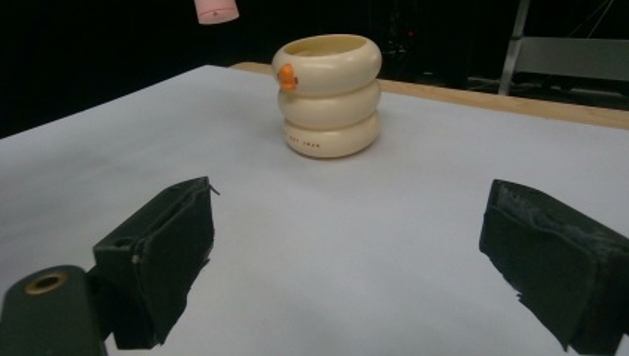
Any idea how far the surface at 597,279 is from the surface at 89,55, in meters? 0.92 meters
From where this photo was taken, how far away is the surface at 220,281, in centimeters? 21 centimeters
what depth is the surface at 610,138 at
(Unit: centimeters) 30 centimeters
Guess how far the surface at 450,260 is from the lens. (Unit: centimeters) 21 centimeters
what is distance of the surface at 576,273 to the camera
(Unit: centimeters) 6 centimeters
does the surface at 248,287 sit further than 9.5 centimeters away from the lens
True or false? true
